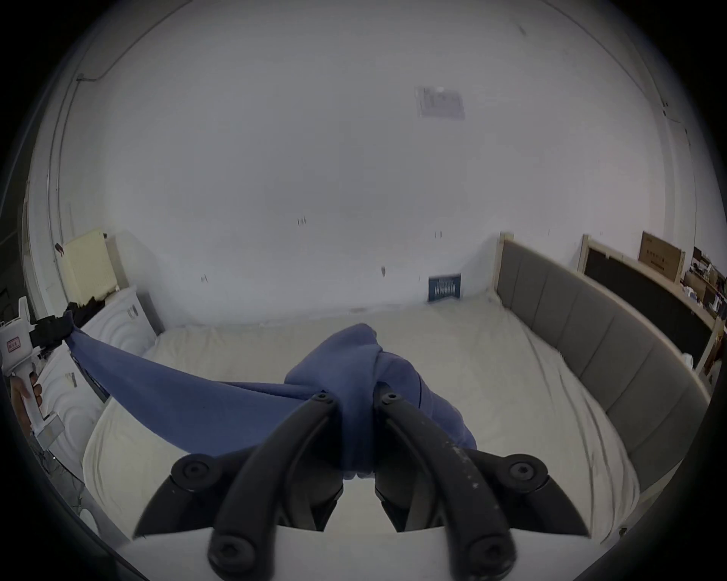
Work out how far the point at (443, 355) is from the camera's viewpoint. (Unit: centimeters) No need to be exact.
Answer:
approximately 69 cm
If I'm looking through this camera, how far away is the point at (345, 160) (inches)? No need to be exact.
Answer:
approximately 32 in
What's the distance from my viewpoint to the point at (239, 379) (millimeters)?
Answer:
approximately 666 mm
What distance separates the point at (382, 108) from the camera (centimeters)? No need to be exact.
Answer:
approximately 70 cm
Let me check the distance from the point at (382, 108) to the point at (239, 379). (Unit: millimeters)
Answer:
approximately 1234 mm
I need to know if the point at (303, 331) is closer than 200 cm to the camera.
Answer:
yep
